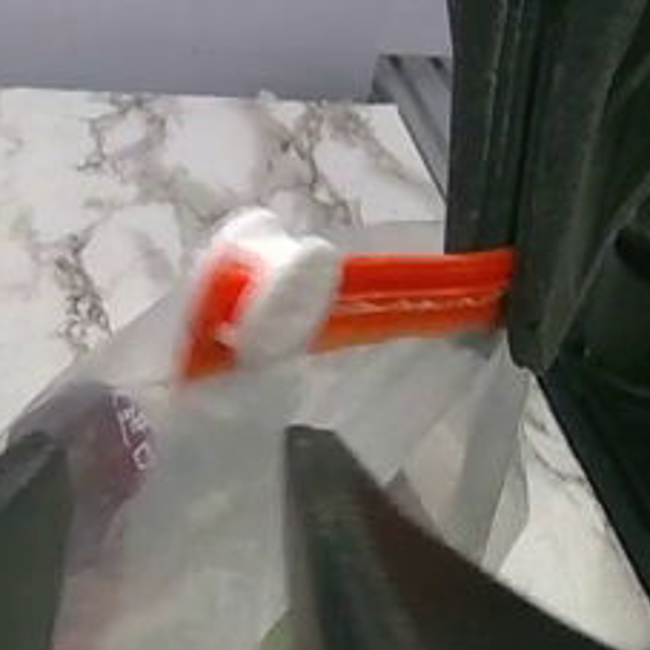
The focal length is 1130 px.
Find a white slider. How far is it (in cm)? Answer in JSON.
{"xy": [287, 299], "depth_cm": 11.7}
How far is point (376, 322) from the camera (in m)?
0.136
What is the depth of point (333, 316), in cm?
12.8
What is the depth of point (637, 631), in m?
0.405
